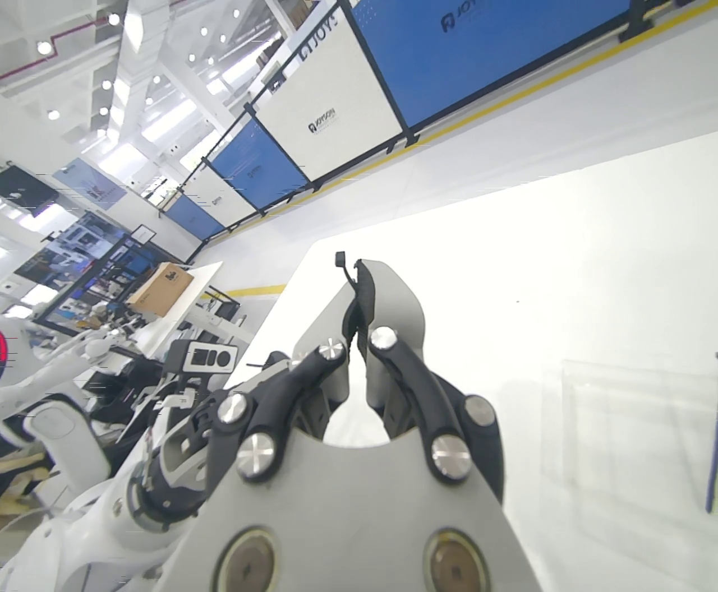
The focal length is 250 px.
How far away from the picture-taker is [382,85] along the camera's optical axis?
2138mm

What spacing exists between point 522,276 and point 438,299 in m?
0.115

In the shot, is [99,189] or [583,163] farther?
[99,189]

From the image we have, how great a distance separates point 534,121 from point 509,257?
1783mm

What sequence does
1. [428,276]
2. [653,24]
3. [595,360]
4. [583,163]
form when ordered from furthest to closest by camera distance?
[653,24], [583,163], [428,276], [595,360]

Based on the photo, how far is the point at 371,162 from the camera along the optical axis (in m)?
2.693

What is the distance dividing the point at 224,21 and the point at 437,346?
19.549ft

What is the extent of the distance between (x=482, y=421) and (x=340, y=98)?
2.835 meters

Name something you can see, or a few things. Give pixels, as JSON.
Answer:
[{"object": "black zip tie", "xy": [348, 272]}]

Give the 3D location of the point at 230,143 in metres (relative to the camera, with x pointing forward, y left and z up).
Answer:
(3.060, 1.779, 1.653)

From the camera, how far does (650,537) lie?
0.531 feet

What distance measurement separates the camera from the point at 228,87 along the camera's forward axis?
4179mm

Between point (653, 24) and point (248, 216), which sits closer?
point (653, 24)

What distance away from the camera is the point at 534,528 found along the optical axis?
0.195 meters

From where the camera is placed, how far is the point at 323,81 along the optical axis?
222.2 cm

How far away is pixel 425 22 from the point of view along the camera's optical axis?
1.767 meters

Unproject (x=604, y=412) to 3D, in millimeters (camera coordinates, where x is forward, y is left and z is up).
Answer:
(212, -194, -114)

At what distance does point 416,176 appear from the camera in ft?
6.623
